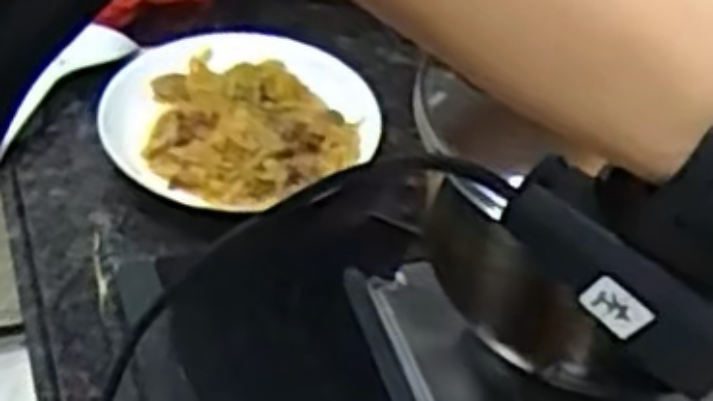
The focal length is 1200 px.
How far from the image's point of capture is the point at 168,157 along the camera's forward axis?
823 mm

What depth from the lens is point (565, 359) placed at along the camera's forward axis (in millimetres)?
615

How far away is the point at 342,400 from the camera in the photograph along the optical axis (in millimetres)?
704

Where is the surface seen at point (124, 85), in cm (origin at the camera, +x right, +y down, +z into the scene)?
(-17.0, -8.4, 86.9)

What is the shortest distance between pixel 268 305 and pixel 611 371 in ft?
0.77

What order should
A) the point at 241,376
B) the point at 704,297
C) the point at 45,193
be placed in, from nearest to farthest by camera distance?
the point at 704,297
the point at 241,376
the point at 45,193

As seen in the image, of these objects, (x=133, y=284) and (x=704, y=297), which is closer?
(x=704, y=297)

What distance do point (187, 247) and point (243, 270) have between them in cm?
4.2

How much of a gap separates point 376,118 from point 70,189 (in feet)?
0.72

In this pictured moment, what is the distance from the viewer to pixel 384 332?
73.4cm

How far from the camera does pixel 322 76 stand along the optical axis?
88.4 centimetres

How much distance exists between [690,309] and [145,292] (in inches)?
20.18

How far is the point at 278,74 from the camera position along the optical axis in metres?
0.89

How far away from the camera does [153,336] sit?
734 millimetres

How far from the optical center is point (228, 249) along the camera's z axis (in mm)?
787

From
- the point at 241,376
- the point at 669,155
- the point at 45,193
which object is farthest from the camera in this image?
the point at 45,193

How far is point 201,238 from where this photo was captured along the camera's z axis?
2.593ft

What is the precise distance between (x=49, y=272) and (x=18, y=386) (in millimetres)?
806

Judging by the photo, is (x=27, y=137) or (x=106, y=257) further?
(x=27, y=137)

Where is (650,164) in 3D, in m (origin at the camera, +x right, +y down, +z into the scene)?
(0.064, -0.008, 0.265)

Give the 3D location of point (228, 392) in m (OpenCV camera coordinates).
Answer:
(-0.076, 0.113, 0.708)

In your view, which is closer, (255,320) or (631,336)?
(631,336)

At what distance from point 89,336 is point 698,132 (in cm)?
54.2
